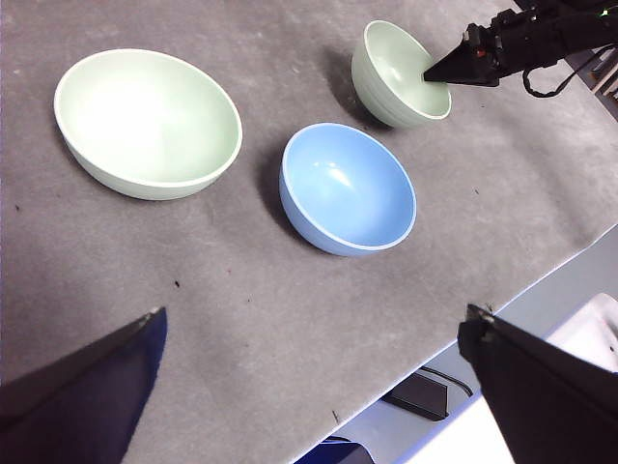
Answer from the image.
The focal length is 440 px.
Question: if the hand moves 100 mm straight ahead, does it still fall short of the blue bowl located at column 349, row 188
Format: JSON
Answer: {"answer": true}

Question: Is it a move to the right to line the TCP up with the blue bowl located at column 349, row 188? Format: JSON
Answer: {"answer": true}

